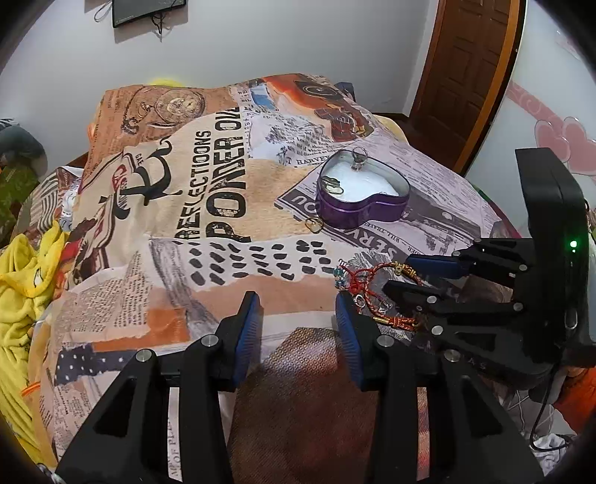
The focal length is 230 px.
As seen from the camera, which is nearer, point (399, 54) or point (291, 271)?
point (291, 271)

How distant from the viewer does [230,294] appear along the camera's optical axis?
0.468 ft

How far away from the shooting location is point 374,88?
1.526 meters

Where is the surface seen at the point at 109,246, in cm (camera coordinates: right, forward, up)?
(-18.8, 17.1, -0.6)

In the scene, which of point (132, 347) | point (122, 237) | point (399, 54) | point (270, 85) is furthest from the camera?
point (399, 54)

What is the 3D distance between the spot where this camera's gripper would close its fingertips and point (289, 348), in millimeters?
29

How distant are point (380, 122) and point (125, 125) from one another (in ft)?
1.959

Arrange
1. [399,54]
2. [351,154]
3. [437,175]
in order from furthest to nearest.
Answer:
[399,54] → [437,175] → [351,154]

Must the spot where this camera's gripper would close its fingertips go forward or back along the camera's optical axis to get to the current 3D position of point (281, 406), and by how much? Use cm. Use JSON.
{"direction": "back", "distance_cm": 3.1}

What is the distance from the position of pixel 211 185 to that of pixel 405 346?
228mm

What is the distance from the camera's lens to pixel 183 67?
2.866 feet

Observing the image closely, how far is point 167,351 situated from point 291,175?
9.08 inches

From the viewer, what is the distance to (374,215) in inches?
8.81

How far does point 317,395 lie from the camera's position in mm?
104

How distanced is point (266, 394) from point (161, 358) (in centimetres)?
6.2

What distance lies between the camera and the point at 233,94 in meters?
0.596

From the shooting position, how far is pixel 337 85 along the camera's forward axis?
1241 millimetres

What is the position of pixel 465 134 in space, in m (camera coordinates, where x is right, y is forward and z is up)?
(1.344, 1.326, 0.842)

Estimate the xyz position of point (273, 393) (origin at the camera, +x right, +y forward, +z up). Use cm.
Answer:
(-1.3, 10.2, -8.2)

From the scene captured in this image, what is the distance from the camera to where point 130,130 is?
14.15 inches

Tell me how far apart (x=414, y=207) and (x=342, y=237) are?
0.109 m

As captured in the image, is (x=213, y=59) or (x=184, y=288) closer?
(x=184, y=288)

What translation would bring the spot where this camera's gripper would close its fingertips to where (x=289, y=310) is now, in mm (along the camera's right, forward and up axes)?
(-5, 9, -10)

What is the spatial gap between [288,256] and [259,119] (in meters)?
0.243

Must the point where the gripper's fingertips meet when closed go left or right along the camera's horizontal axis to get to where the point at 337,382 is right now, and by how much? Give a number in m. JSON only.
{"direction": "right", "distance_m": 0.022}

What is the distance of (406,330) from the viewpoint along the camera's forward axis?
0.483 feet

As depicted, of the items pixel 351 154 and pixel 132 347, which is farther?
pixel 351 154
